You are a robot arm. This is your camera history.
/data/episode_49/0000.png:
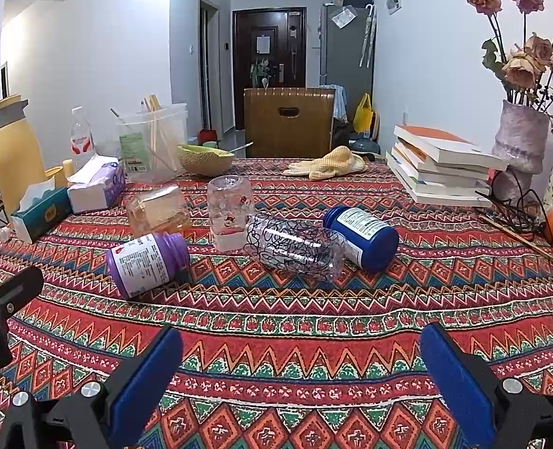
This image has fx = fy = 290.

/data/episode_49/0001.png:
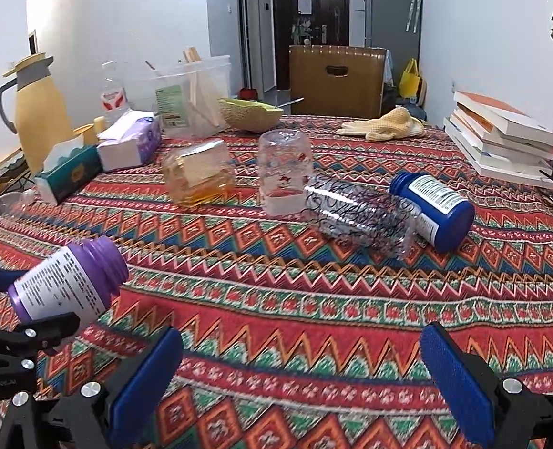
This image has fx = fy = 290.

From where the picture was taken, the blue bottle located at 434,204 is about 26 centimetres away.
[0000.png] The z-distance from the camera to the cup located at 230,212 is 37 centimetres.
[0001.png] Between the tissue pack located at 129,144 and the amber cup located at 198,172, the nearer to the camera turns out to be the amber cup.
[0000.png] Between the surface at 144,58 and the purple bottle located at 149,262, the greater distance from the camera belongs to the surface at 144,58.
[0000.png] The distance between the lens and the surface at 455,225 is 45 centimetres.
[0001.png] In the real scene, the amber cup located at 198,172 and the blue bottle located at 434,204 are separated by 28 centimetres, point to point.
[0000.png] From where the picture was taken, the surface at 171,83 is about 250 centimetres away.
